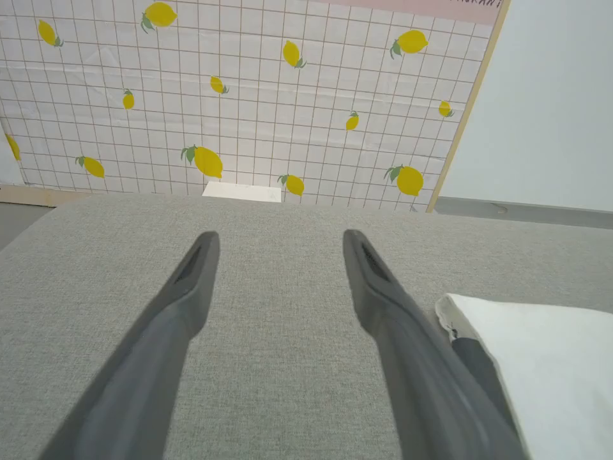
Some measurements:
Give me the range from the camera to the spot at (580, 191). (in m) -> About 1.252 m
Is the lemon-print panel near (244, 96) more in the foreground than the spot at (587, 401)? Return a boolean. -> False
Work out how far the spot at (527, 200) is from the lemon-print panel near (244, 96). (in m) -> About 1.111 m
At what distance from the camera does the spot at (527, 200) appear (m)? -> About 1.254 m
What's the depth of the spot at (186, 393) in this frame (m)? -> About 0.191 m
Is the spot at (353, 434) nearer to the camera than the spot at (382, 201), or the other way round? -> The spot at (353, 434)
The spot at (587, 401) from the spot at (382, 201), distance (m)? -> About 0.785 m
